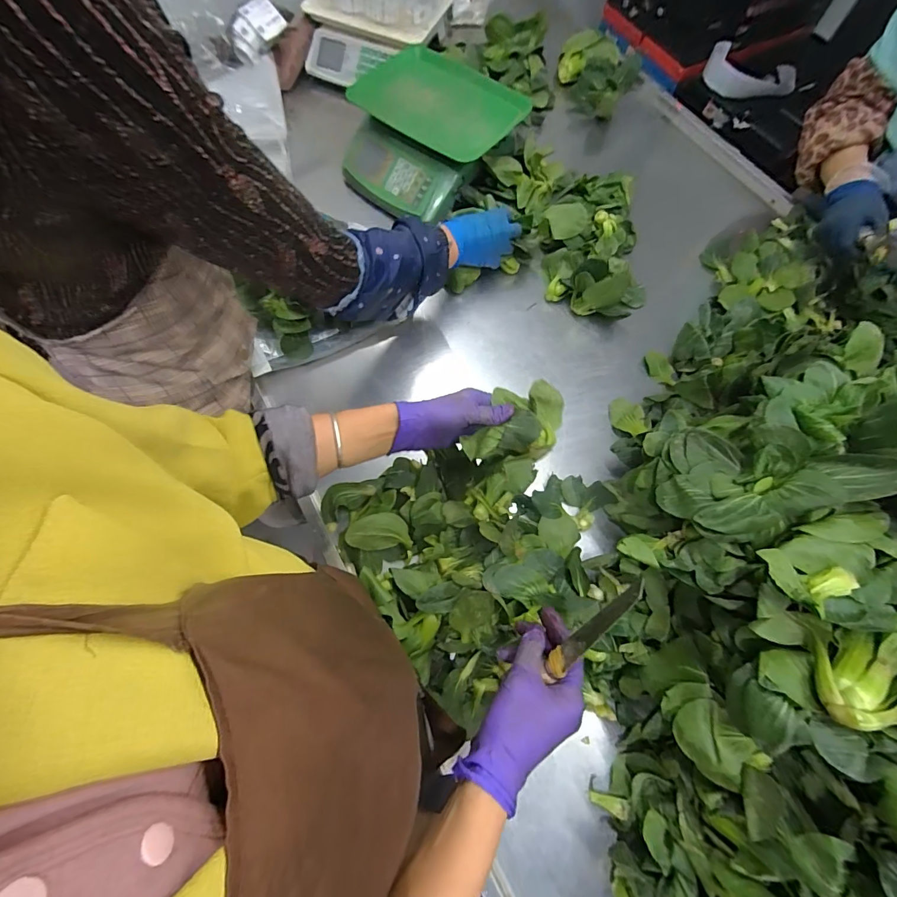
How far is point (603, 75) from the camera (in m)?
0.918
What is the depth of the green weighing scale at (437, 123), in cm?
81.2
